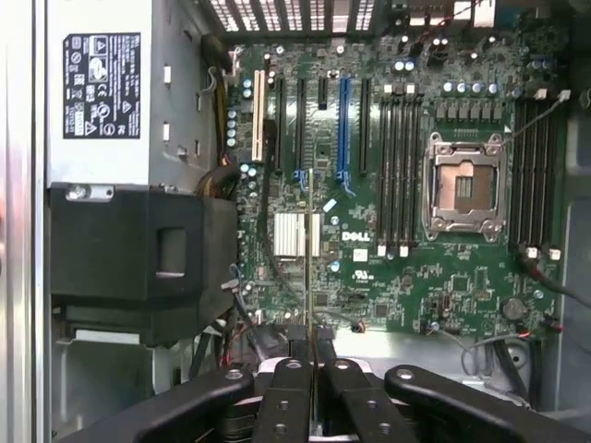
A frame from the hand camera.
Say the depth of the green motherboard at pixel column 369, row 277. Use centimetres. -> 35.6
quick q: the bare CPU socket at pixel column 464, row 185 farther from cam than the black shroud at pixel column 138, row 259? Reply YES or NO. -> YES.
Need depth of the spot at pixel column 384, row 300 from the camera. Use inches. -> 14.0
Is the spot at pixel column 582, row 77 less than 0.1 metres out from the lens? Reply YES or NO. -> NO.
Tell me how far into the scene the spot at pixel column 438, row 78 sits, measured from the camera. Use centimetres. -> 34.5
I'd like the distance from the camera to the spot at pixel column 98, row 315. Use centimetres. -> 23.4
